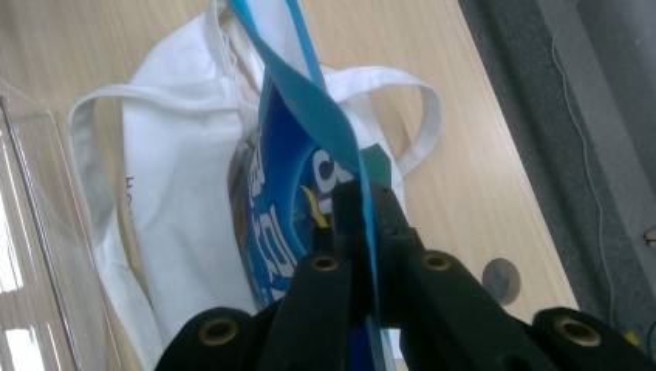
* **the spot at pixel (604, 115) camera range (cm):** 113.1
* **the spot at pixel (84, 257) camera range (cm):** 26.5
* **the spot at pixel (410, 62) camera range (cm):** 37.3
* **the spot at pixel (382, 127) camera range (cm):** 34.7
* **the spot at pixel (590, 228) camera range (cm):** 104.4
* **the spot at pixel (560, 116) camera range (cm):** 109.0
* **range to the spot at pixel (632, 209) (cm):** 109.0
